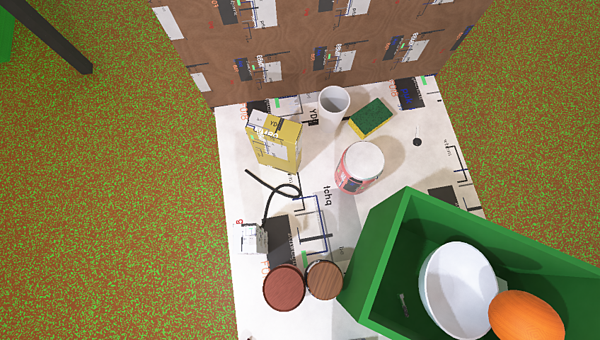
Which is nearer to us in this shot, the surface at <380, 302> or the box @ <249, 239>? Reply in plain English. It looks like the box @ <249, 239> is nearer.
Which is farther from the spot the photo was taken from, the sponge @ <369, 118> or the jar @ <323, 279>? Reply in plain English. The sponge, I'd say.
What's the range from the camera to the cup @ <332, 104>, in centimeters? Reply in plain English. Roughly 64.7 cm from the viewpoint.
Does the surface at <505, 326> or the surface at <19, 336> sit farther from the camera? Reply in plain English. Farther: the surface at <19, 336>
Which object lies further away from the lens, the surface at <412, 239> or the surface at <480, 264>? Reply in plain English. I think the surface at <412, 239>.
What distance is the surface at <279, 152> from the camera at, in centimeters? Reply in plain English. Approximately 53.8 cm.
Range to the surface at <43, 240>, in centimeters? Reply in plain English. The camera is 131.6 cm from the surface at <43, 240>.
